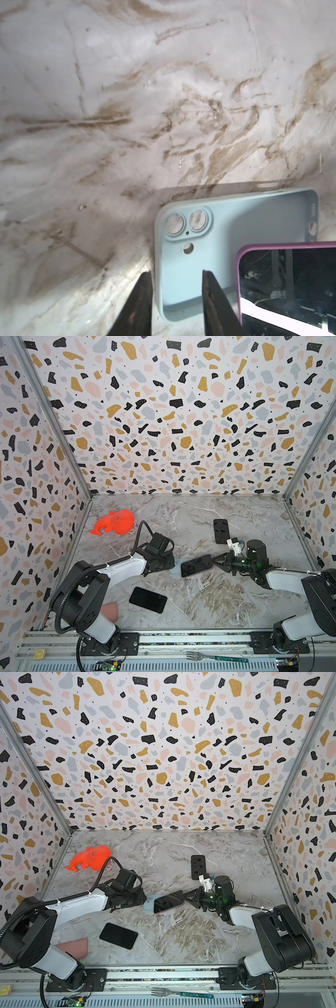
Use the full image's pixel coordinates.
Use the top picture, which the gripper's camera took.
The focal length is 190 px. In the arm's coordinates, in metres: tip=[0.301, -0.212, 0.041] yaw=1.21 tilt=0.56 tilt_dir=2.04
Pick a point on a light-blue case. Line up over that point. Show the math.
Light-blue case: pixel (219, 232)
Where the gripper would land: (157, 257)
Error right in the image ≈ 0.046 m
Error up in the image ≈ 0.009 m
Image right, in the arm's axes = (cos(yaw), sin(yaw)) = (cos(1.21), sin(1.21)) = (0.353, 0.936)
Image up, in the arm's axes = (-sin(yaw), cos(yaw)) = (-0.936, 0.353)
Move = error right × image right + error up × image up = 0.046 × (0.353, 0.936) + 0.009 × (-0.936, 0.353) = (0.008, 0.046) m
Target = tip + move = (0.301, -0.212) + (0.008, 0.046) = (0.309, -0.166) m
Distance to move = √(0.008² + 0.046²) = 0.047 m
Lined up already (within 0.02 m)? 0.047 ≥ 0.02, so no
